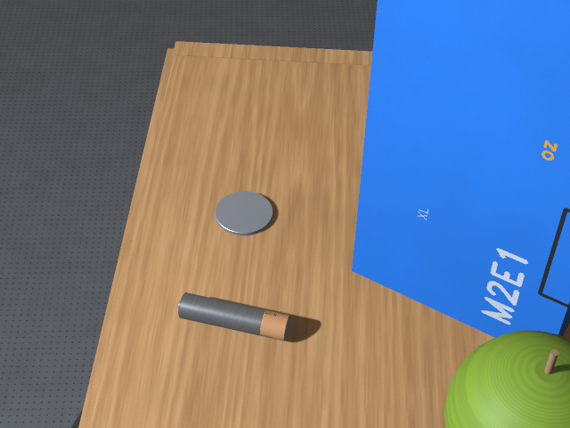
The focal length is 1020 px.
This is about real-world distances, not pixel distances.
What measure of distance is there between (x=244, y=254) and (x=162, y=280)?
37 mm

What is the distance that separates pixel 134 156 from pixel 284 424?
1914mm

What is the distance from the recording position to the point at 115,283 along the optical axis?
16.72 inches

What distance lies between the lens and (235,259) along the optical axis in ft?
1.428

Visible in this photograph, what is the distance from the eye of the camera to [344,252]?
439 mm

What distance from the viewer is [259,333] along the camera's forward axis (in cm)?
40.2

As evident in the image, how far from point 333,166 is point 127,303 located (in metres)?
0.120

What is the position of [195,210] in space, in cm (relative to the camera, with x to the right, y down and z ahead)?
(-4.0, -0.1, 45.4)

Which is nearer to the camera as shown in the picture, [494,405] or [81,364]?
[494,405]

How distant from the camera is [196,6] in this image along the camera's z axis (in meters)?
2.644

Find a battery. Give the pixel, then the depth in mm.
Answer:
(234,316), 402 mm

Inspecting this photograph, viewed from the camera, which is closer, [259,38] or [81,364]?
[81,364]

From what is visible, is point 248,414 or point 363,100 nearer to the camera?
point 248,414

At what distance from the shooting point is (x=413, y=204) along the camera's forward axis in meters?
0.384

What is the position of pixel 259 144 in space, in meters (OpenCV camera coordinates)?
(-0.012, -0.033, 0.485)

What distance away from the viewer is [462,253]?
1.269ft

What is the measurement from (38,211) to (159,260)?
1.761 m

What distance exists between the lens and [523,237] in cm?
36.4
